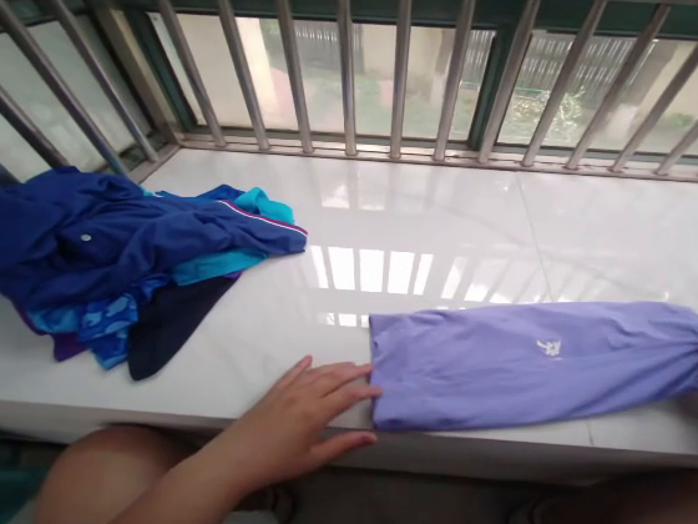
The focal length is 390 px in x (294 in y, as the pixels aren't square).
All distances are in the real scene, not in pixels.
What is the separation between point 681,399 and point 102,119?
3.523ft

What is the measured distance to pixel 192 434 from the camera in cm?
60.3

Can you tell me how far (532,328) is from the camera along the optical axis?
1.711 feet

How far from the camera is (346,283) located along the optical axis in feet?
5.047

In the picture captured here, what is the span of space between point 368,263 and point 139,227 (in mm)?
905

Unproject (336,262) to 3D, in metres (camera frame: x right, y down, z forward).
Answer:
(-0.037, -0.001, 1.400)

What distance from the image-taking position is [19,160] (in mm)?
1290

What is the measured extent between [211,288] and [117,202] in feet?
0.735

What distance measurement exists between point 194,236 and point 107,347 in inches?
8.34

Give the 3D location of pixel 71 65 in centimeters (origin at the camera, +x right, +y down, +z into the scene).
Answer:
(-44.5, -42.1, 64.3)

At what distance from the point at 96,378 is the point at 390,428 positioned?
14.49 inches

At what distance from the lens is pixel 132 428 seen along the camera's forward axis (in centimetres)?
59.3

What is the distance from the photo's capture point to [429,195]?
37.55 inches

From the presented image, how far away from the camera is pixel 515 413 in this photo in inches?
17.32

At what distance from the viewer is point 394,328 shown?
53.0 cm

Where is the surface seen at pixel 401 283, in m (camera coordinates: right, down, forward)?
(0.198, 0.097, 1.423)

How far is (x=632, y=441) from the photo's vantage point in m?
0.436
